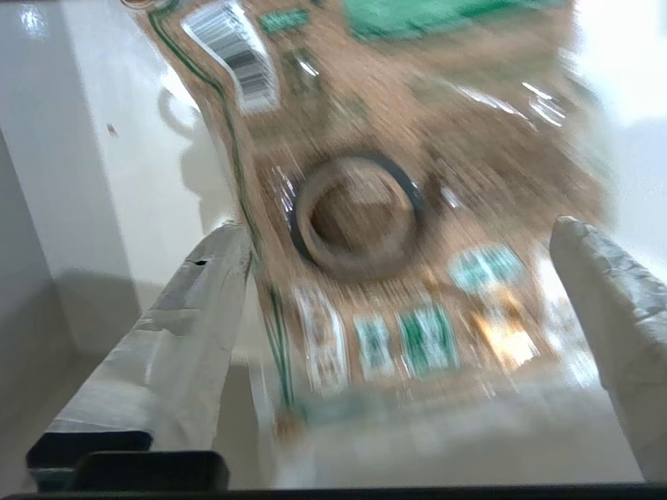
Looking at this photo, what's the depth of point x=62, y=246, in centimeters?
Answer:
The camera is separated from point x=62, y=246 by 33.9 centimeters.
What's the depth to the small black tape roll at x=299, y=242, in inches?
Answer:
The camera is separated from the small black tape roll at x=299, y=242 by 10.6 inches.
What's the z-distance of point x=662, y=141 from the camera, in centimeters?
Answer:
Point x=662, y=141 has a depth from the camera of 23.7 centimeters.
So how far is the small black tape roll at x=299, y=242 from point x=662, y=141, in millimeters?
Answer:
The 3D distance between the small black tape roll at x=299, y=242 and point x=662, y=141 comes to 211 millimeters.
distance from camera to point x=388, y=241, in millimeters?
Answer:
Seen from the camera, point x=388, y=241 lies at a depth of 256 millimeters.
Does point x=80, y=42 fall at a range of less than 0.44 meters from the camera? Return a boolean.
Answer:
True
